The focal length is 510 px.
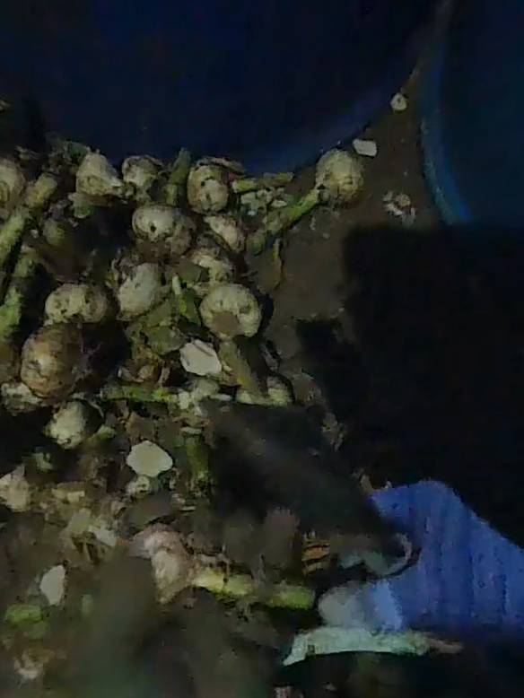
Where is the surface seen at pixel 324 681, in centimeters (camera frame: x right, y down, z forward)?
(4.8, 25.8, 39.4)

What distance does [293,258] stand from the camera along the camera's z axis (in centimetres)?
54.9

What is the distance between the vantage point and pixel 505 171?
1.708 feet

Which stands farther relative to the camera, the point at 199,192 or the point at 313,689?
the point at 199,192

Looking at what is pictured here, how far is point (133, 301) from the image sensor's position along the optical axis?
44.7cm

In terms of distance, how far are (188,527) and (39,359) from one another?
0.777ft

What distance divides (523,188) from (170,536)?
47.6 cm

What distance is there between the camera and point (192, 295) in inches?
19.05

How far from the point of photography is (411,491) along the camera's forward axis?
270 mm

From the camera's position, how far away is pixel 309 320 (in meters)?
0.54

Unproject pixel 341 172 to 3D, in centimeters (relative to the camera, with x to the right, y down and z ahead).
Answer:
(8.0, -17.9, 51.5)

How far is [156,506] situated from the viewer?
510 mm

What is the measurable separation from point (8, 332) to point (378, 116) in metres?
0.46

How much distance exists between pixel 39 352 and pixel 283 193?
31.0 centimetres

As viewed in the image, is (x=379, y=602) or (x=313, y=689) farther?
(x=313, y=689)

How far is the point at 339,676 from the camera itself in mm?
394

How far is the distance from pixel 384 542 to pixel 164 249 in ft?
0.99

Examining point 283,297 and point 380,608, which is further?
point 283,297

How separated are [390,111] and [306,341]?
10.95 inches

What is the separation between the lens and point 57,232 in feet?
1.17

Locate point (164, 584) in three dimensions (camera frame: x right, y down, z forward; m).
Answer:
(-0.047, 0.114, 0.246)

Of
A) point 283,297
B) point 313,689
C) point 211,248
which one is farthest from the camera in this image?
point 283,297

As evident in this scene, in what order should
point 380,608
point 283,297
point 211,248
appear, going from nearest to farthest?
1. point 380,608
2. point 211,248
3. point 283,297
